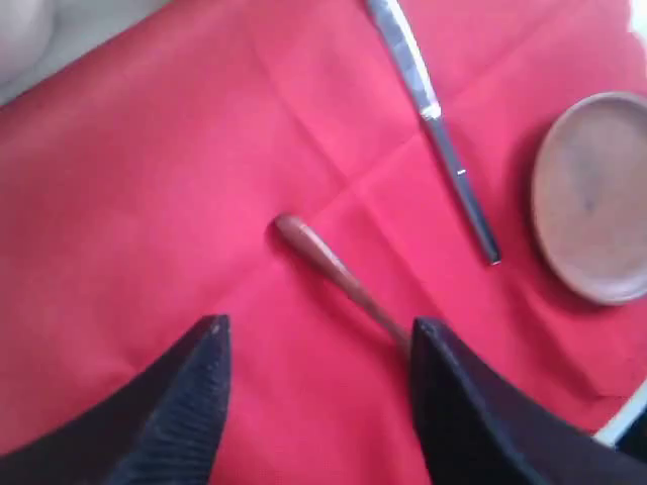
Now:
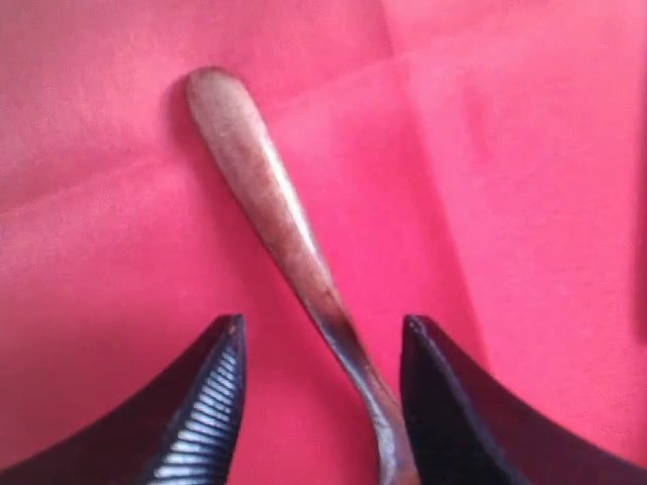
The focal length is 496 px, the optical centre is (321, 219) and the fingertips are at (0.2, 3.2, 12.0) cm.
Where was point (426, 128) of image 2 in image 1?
[370, 209]
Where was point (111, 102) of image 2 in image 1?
[243, 241]
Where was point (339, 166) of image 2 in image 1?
[343, 236]
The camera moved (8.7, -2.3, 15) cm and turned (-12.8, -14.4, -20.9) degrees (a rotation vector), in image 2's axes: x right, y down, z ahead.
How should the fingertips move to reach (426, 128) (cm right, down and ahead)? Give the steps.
In image 1: (370, 209)
Lens distortion: small
With the camera's turn undone = (370, 209) rotated by (12.8, 14.4, 20.9) degrees = (524, 138)
Disparity in x = 524 - 426 = 98 px
Pixels from centre = 524 - 321 = 203 px
Depth = (focal length · move right - pixels from centre · move ahead) / disparity = (496 · 8.7 - 203 · 15) / 98 = (4315.2 - 3045) / 98 = 1270.2 / 98 = 13.0 cm
Right of the camera = (x - centre x) · depth / focal length = (426 - 321) · 13.0 / 496 = 2.8 cm
Down from the camera = (y - centre y) · depth / focal length = (128 - 219) · 13.0 / 496 = -2.4 cm
From the fingertips = (right, down, depth) - fingertips = (2.8, -2.4, 13.0) - (0.2, 3.2, 12.0) = (2.6, -5.6, 1.0) cm
Between the fingers? no
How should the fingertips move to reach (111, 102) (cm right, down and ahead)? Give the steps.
In image 1: (243, 241)
Lens distortion: small
With the camera's turn undone = (243, 241) rotated by (12.8, 14.4, 20.9) degrees = (384, 124)
Disparity in x = 384 - 111 = 273 px
Pixels from centre = 384 - 321 = 63 px
Depth = (focal length · move right - pixels from centre · move ahead) / disparity = (496 · 8.7 - 63 · 15) / 273 = (4315.2 - 945) / 273 = 3370.2 / 273 = 12.3 cm
Right of the camera = (x - centre x) · depth / focal length = (111 - 321) · 12.3 / 496 = -5.2 cm
Down from the camera = (y - centre y) · depth / focal length = (102 - 219) · 12.3 / 496 = -2.9 cm
From the fingertips = (right, down, depth) - fingertips = (-5.2, -2.9, 12.3) - (0.2, 3.2, 12.0) = (-5.4, -6.1, 0.3) cm
Between the fingers? no
